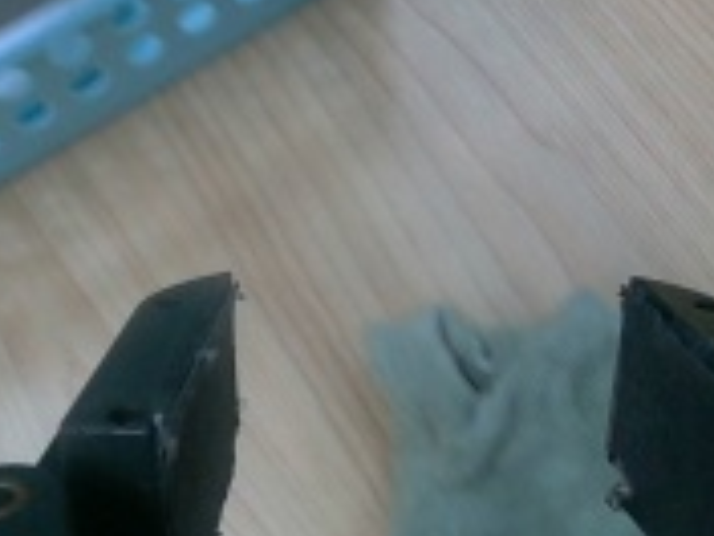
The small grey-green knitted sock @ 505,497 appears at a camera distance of 7.2 inches.
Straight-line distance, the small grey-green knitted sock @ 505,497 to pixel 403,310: 2.0 inches.
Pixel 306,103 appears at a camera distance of 9.1 inches.
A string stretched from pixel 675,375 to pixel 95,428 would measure 2.2 inches.
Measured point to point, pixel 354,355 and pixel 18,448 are 3.2 inches apart.
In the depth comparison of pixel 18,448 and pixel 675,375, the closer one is pixel 675,375.
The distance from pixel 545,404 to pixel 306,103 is 3.9 inches.
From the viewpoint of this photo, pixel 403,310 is 8.4 inches away.
